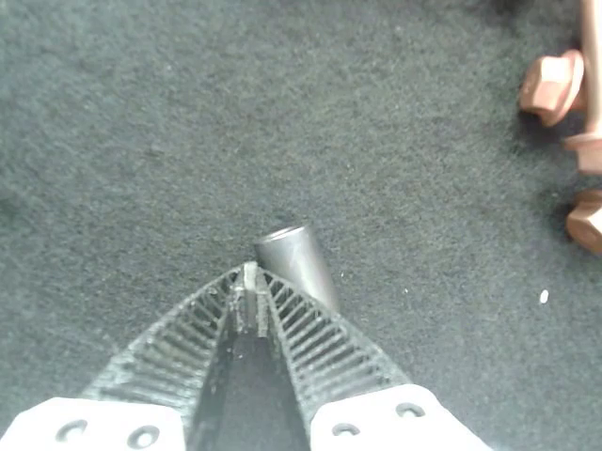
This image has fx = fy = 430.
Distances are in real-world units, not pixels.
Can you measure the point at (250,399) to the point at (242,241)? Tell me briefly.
Estimated: 48 millimetres.

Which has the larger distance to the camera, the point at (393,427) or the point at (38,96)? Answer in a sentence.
The point at (38,96) is further away.

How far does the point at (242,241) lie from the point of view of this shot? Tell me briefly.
131 millimetres, roughly.

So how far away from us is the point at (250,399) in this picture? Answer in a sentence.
Its depth is about 130 millimetres.

